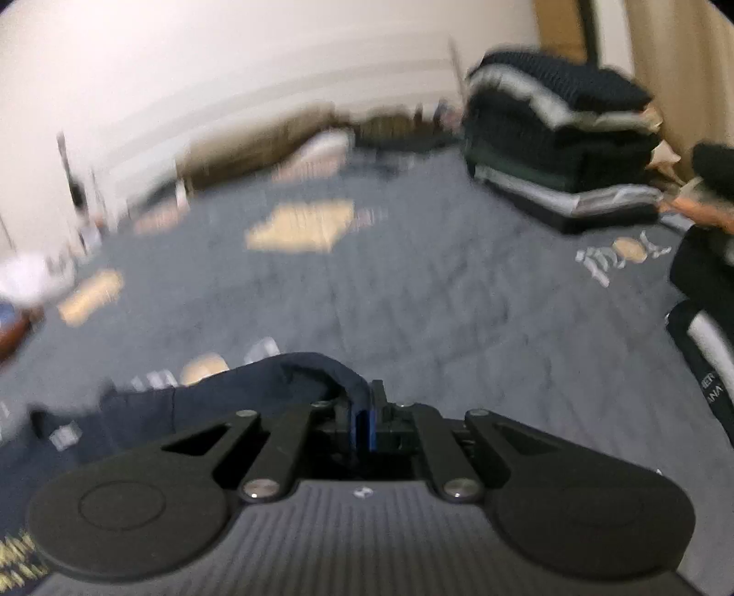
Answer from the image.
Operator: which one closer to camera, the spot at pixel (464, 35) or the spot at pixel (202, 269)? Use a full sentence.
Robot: Comparing the spot at pixel (464, 35) and the spot at pixel (202, 269), the smaller distance from the camera belongs to the spot at pixel (202, 269).
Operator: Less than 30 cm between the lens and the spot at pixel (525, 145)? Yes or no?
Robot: No.
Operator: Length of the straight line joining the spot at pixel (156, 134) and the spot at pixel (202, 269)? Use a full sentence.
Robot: From the spot at pixel (156, 134) to the spot at pixel (202, 269) it is 117.8 cm.
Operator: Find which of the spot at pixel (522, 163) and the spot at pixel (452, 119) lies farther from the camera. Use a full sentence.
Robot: As for the spot at pixel (522, 163) and the spot at pixel (452, 119), the farther away is the spot at pixel (452, 119).
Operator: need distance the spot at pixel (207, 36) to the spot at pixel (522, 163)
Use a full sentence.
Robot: The actual distance between the spot at pixel (207, 36) and the spot at pixel (522, 163) is close to 144.4 cm.
